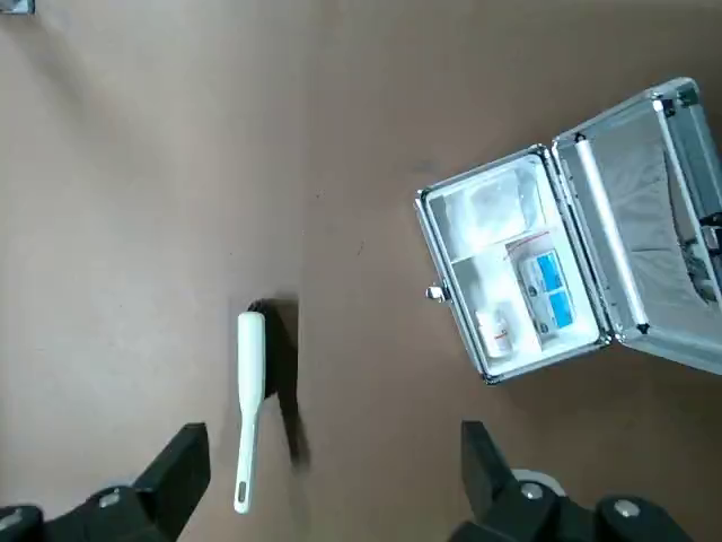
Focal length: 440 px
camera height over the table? It's 63.5 cm up.
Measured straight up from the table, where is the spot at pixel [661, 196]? Its height is 21.9 cm.
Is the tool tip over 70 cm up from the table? nope
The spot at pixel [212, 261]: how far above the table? Its height is 0.0 cm.
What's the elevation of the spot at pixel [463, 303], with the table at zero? It's 9.7 cm up.
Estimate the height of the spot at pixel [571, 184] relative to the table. Its height is 10.2 cm.
